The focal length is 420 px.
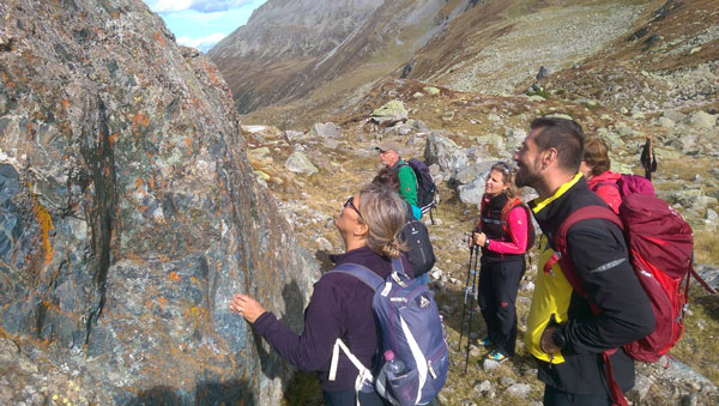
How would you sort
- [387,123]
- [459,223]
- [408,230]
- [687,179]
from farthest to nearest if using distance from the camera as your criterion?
[387,123]
[687,179]
[459,223]
[408,230]

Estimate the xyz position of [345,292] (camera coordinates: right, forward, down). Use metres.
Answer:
(-0.09, 2.76, 0.60)

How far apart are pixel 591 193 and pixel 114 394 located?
3.52 metres

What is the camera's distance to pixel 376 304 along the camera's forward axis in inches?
106

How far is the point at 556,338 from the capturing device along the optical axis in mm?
2855

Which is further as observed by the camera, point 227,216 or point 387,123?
point 387,123

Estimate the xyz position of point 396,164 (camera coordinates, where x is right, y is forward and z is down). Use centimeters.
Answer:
(62, 707, -65)

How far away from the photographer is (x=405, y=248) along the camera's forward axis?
10.8 feet

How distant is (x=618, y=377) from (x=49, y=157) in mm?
3938

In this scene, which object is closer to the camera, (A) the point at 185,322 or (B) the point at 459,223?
(A) the point at 185,322

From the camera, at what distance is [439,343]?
2887mm

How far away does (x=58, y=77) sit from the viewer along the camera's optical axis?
2658mm

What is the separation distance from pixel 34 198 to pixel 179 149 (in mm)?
1150

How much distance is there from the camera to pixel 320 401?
15.4ft

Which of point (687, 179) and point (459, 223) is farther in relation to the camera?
point (687, 179)

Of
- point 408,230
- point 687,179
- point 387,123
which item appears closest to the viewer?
point 408,230

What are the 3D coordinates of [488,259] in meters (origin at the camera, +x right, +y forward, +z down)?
(1.85, 5.96, 0.81)

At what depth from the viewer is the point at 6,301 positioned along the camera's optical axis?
2.33 metres

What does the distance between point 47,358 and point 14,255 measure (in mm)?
694

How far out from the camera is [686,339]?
6.80 metres

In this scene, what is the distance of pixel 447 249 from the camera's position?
10.5 metres

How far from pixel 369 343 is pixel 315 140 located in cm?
2076

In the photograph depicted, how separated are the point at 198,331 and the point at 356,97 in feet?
199
